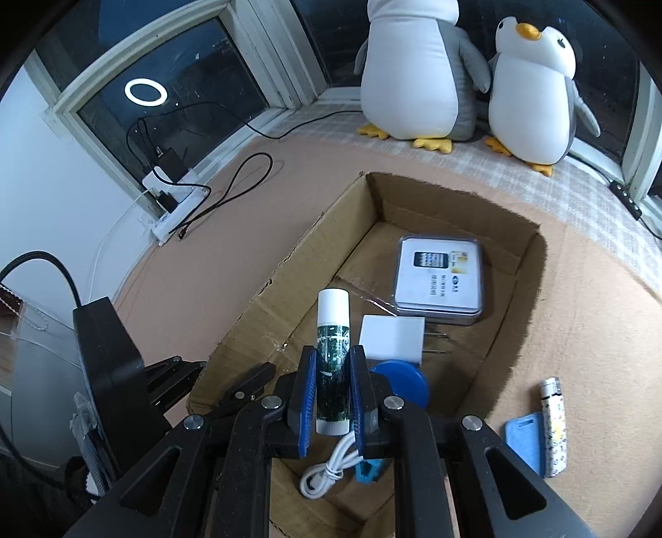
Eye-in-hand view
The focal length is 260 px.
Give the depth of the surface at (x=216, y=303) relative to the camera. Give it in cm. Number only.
28.6
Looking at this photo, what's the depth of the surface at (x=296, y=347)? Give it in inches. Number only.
8.8
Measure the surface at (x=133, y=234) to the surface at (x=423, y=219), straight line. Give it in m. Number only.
0.503
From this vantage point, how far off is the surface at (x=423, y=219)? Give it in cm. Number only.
22.1
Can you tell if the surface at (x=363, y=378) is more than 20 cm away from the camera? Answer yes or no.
no
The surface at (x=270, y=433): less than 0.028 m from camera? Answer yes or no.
no
